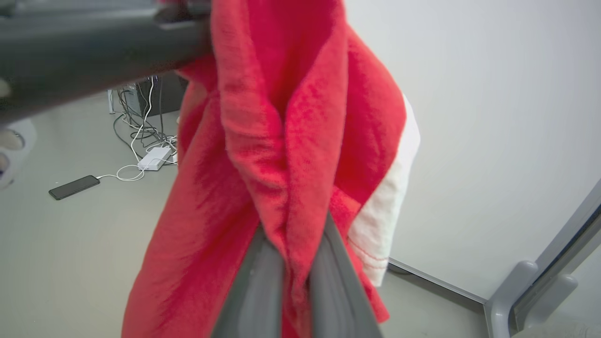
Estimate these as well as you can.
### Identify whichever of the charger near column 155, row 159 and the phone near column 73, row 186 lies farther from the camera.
The charger.

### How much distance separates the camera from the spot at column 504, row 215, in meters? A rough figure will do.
Roughly 0.50 m.

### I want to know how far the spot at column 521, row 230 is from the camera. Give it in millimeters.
Roughly 493 mm.

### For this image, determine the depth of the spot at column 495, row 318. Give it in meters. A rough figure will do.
Roughly 0.55 m.

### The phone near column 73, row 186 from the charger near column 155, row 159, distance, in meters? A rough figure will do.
Roughly 0.34 m.

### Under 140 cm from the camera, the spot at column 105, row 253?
Yes.

